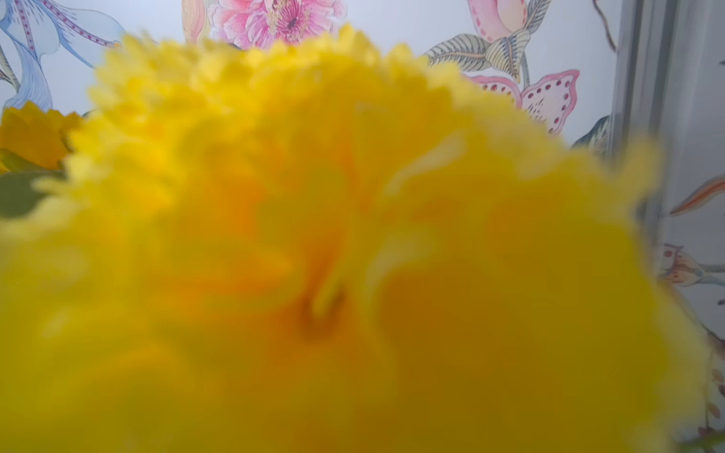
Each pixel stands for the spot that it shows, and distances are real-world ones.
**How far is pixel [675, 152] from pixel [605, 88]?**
Roughly 3 inches.

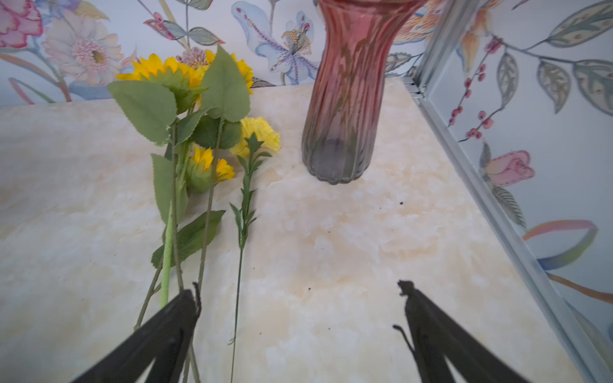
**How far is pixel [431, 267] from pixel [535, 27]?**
Roughly 13 inches.

